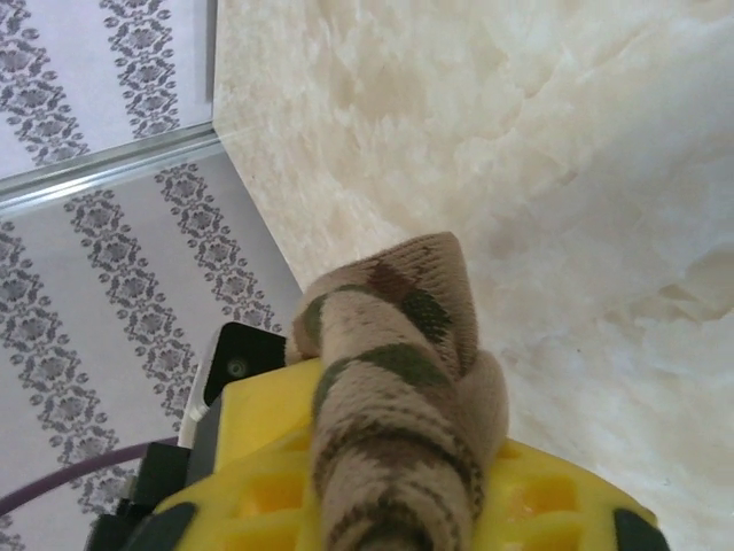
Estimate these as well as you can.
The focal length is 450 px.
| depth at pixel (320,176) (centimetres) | 44.8 |
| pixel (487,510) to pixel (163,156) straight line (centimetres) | 76.7 |
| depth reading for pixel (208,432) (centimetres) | 12.3 |
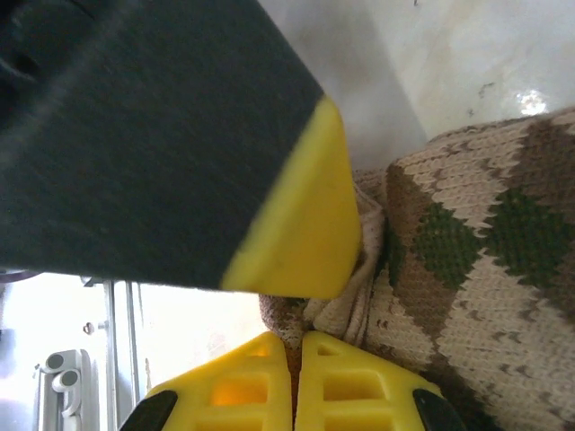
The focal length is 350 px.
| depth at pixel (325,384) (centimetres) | 6.8 |
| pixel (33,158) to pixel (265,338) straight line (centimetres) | 6.3 |
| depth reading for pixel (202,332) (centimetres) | 15.5 |
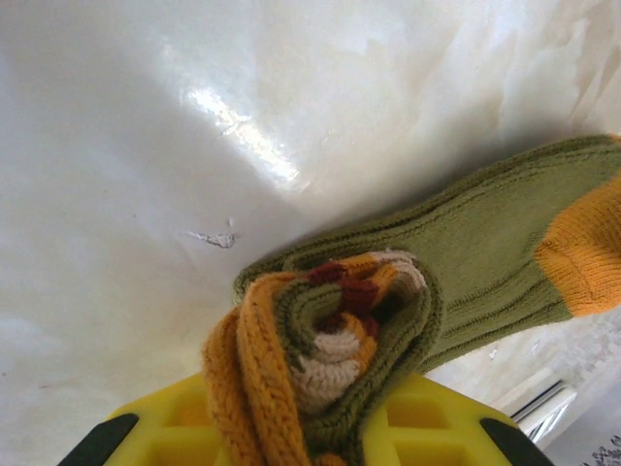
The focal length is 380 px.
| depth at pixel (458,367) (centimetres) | 18.4 |
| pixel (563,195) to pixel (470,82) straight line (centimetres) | 5.3 |
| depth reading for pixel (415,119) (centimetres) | 8.4 |
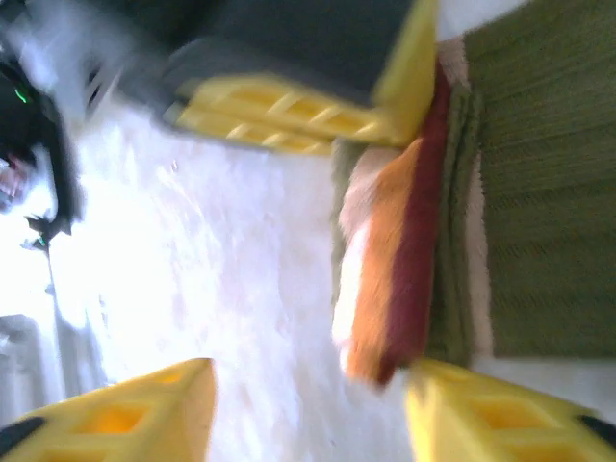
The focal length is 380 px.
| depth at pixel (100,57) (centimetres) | 6.7 |
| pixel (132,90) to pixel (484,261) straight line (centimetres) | 10.1 |
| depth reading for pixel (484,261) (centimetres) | 10.8 |
